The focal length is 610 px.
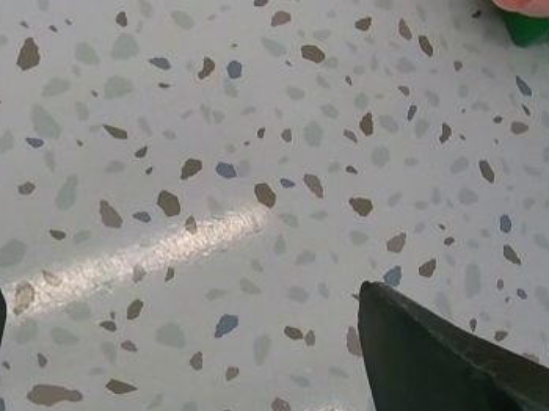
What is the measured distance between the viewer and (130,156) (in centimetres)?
40.4

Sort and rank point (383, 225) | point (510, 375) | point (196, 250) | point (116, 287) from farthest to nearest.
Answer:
point (383, 225), point (196, 250), point (116, 287), point (510, 375)

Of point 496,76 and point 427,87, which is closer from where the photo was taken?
point 427,87

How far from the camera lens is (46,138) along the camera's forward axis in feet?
1.261

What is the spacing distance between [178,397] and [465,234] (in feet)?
0.851

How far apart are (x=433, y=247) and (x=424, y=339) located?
1.258 ft

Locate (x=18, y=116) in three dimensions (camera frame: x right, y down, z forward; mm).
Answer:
(-166, -58, 381)

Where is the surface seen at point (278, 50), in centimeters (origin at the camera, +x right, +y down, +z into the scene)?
(0.2, -12.0, 47.5)

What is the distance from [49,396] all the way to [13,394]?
2.0cm

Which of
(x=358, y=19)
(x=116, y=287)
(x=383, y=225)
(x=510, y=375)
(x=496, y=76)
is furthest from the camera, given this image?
(x=496, y=76)

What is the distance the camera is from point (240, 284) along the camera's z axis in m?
0.410

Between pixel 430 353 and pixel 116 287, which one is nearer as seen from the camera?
pixel 430 353

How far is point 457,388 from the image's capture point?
9.5cm

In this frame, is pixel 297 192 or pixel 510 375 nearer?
pixel 510 375

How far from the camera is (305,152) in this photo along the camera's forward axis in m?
0.459

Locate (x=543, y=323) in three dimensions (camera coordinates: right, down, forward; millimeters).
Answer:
(209, 92, 501)

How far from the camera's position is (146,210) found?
0.398m

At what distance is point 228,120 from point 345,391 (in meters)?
0.205

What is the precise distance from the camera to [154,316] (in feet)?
1.250

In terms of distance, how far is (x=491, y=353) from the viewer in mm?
103

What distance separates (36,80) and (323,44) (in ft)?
0.746

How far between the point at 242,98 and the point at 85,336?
8.01 inches

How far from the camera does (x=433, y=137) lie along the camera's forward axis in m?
0.512
